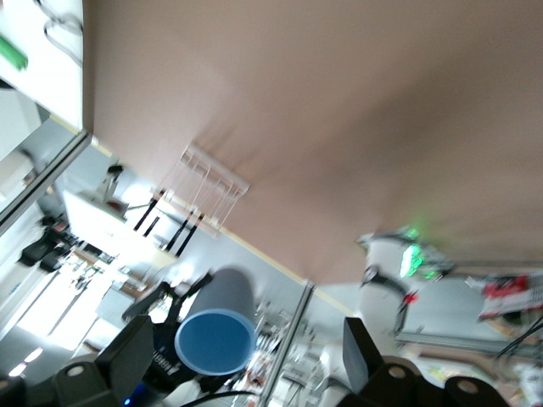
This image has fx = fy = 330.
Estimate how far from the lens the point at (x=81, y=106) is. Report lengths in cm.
107.5
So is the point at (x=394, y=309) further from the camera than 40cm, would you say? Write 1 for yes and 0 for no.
1
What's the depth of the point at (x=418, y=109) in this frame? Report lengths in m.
0.566
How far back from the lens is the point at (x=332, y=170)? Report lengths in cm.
80.0
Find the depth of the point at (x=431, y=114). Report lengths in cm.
56.5
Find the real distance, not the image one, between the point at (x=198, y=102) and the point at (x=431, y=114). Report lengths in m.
0.523
